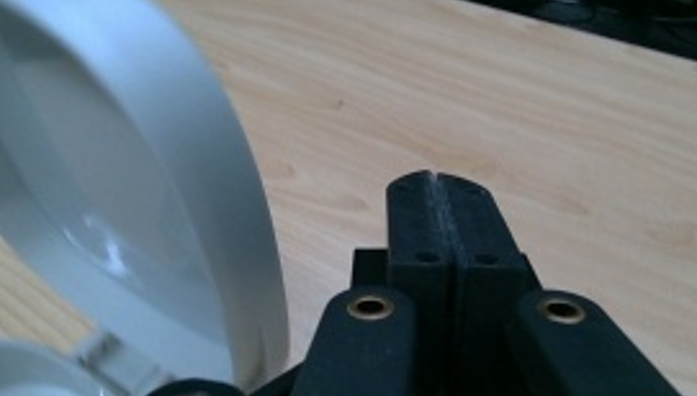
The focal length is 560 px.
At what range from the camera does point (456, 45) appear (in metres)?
0.406

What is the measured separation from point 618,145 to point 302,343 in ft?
0.696

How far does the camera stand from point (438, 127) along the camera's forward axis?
338mm

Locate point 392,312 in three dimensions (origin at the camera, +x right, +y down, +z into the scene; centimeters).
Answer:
(0.6, 1.5, 7.3)

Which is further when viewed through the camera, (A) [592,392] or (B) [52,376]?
(B) [52,376]

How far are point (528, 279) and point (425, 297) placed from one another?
15 millimetres

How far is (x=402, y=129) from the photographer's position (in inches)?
13.35

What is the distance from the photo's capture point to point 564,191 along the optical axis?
29.0 cm

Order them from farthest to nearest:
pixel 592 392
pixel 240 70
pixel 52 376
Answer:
pixel 240 70, pixel 52 376, pixel 592 392

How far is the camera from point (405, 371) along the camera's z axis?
6.2cm

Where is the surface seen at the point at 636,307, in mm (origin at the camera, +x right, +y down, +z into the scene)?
(126, 48, 236)

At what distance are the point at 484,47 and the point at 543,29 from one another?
53 millimetres

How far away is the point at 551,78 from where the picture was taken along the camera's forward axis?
0.367m

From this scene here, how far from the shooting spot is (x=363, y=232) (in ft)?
0.921

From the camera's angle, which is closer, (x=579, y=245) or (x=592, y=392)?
(x=592, y=392)

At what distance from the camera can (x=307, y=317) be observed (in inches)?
9.75

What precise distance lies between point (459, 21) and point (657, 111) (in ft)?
0.545

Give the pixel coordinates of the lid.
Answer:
(88, 153)
